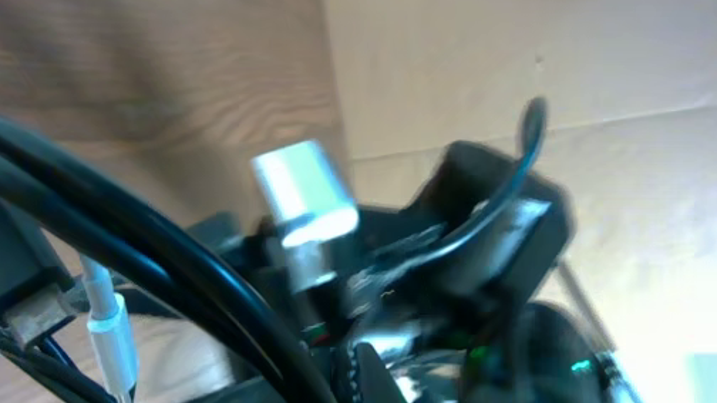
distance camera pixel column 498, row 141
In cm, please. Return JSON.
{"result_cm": 84.8}
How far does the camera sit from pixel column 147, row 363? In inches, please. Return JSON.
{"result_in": 16.3}
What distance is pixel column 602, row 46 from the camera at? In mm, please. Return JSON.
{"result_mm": 776}
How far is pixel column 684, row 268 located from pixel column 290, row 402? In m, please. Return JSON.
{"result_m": 0.928}
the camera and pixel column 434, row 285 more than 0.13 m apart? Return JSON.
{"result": true}
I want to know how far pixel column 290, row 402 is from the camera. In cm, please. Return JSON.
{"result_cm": 6.6}
